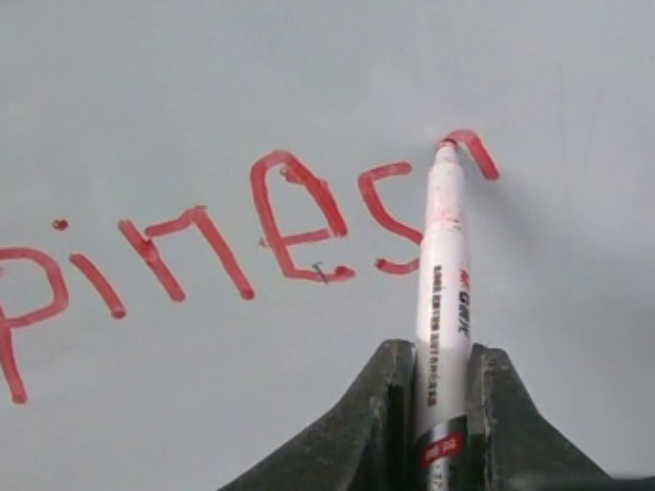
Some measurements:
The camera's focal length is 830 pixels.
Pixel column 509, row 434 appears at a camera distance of 99 mm.
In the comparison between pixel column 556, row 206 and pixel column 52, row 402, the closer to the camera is pixel column 556, row 206.
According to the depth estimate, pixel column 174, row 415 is 239 mm from the camera.
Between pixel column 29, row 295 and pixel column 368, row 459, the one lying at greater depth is pixel column 29, row 295.
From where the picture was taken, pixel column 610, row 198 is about 194 mm away.
